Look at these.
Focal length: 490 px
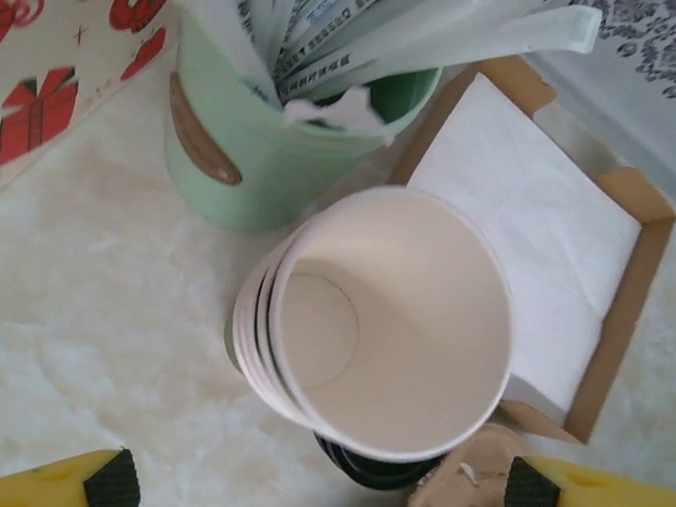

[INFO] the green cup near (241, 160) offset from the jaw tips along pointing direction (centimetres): 15.2
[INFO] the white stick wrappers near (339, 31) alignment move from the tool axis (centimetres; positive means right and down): (+0.7, -8.5)
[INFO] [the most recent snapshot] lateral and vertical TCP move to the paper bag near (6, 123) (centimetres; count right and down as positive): (-15.0, -4.7)
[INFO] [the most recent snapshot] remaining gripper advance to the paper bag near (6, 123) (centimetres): 17.1
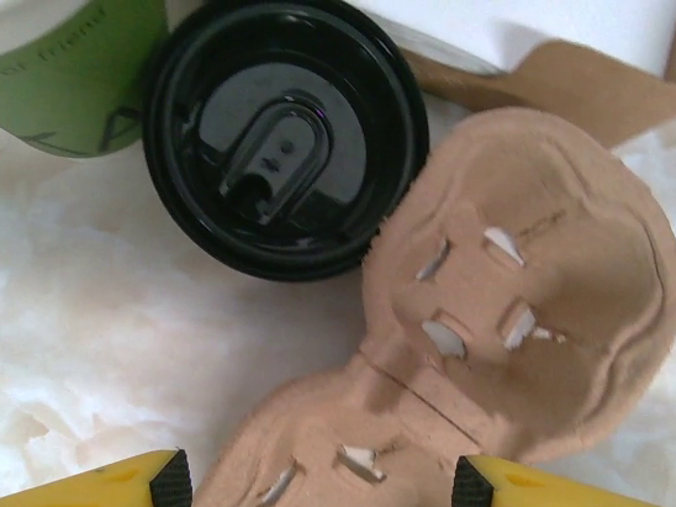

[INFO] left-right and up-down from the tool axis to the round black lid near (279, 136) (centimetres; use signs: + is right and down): (-1.5, -5.0)
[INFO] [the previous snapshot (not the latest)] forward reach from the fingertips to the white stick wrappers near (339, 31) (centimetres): 18.0
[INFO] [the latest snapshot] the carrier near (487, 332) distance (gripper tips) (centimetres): 13.2
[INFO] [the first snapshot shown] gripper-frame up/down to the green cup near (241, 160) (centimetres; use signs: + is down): -3.3
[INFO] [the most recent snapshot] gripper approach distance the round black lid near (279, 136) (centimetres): 10.1
